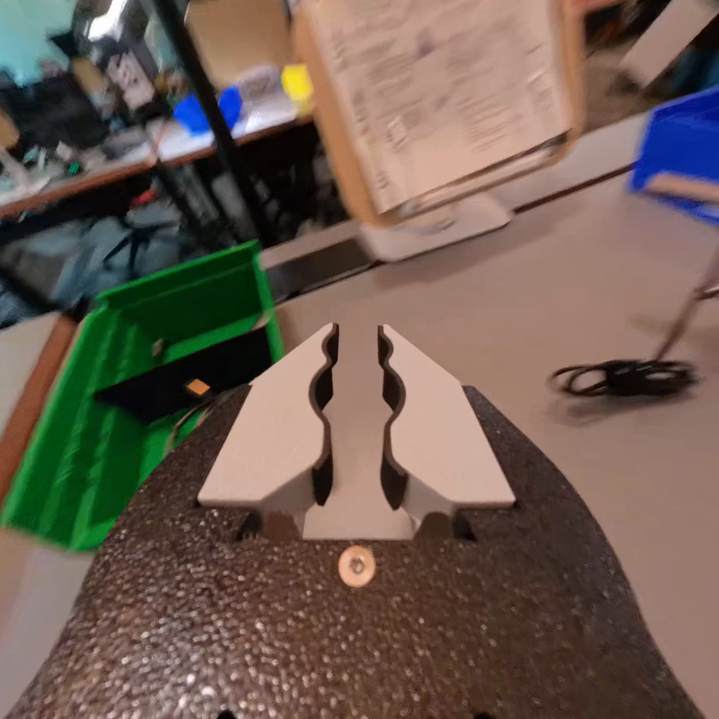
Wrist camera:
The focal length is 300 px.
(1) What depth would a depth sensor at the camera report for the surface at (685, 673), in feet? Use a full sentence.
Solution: The surface at (685, 673) sits 0.6 ft from the camera.
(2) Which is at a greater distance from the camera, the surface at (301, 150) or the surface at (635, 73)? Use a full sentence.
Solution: From the camera's viewpoint, the farther of the surface at (301, 150) and the surface at (635, 73) is the surface at (635, 73).
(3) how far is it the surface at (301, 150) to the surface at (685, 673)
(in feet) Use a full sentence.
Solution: A string stretched from the surface at (301, 150) to the surface at (685, 673) would measure 6.2 ft.
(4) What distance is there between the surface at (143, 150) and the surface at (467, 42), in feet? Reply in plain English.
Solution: Straight-line distance, the surface at (143, 150) to the surface at (467, 42): 5.0 ft.
